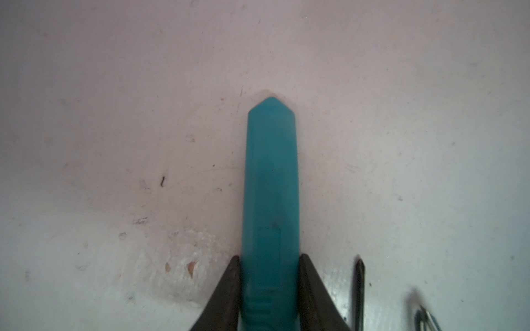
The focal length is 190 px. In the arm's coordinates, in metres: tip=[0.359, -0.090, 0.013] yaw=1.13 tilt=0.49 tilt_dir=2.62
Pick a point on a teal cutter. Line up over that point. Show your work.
Teal cutter: at (269, 186)
Spot straight below the gripper: (265, 269)
Offset right in the picture ≈ 0.002 m
Offset up in the picture ≈ 0.040 m
Picture right, in the arm's axes = (cos(yaw), sin(yaw)) = (cos(1.13), sin(1.13)) = (0.427, 0.904)
Picture up, in the arm's axes = (-sin(yaw), cos(yaw)) = (-0.904, 0.427)
Move = offset right × picture right + offset up × picture up = 0.002 × (0.427, 0.904) + 0.040 × (-0.904, 0.427) = (-0.035, 0.019) m
New position = tip + move = (0.359, -0.090) + (-0.035, 0.019) = (0.324, -0.071) m
Distance to move = √((-0.035)² + 0.019²) = 0.040 m
Already lined up (within 0.02 m)? 0.040 ≥ 0.02, so no
